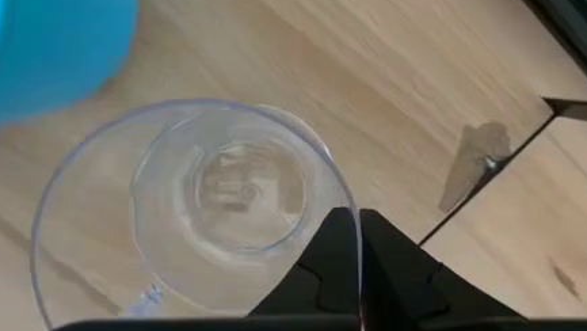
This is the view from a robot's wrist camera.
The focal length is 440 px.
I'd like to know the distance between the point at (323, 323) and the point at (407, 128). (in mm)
210 mm
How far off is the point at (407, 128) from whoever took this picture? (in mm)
236 mm
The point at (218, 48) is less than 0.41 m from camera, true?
yes
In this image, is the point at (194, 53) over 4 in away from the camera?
yes
